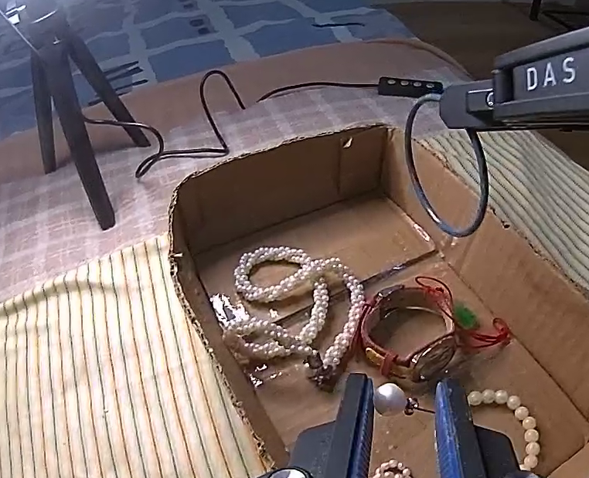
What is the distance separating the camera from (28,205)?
40.2 cm

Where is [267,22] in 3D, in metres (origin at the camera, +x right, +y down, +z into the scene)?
(-0.058, -0.350, 0.721)

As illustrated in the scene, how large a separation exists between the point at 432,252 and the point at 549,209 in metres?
0.119

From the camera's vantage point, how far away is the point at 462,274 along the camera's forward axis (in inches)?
11.92

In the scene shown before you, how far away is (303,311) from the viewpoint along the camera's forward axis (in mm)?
291

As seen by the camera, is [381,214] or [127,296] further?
[381,214]

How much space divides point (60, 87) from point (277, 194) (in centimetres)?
19.7

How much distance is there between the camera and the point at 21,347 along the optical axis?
289 mm

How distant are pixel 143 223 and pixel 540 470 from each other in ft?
1.069

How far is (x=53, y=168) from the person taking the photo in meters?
0.440

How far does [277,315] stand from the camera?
0.947ft

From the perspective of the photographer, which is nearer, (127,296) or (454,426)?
(454,426)

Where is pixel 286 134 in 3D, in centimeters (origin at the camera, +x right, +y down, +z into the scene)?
(-1.0, -9.7, 44.2)

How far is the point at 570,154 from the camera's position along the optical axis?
38.25 inches

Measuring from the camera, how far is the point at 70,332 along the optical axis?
0.297 m

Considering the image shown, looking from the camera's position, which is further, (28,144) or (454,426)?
(28,144)

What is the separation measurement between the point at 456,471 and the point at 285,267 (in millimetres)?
245

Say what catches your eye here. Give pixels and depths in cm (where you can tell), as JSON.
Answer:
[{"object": "watch", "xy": [407, 335], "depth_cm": 27.6}, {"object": "shallow cardboard box", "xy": [554, 277], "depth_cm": 23.1}, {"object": "pearl earring", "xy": [388, 398]}, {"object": "cream bead bracelet", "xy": [519, 413]}]
